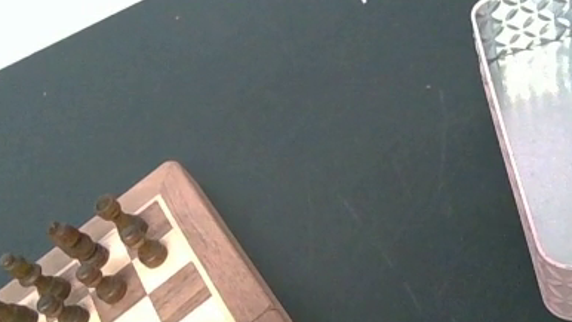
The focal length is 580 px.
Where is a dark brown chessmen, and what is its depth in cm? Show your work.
Position in the image: (24, 270)
Endpoints: (0, 260), (69, 294)
Apparent size = sqrt((69 - 0)^2 + (294 - 260)^2) = 77 px
Physical size: about 4.2 cm
Depth = focal length * physical size / apparent size = 580 * 4.2 / 77 = 31.6 cm
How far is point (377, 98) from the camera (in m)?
0.370
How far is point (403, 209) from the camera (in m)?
0.319
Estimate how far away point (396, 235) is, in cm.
31.2
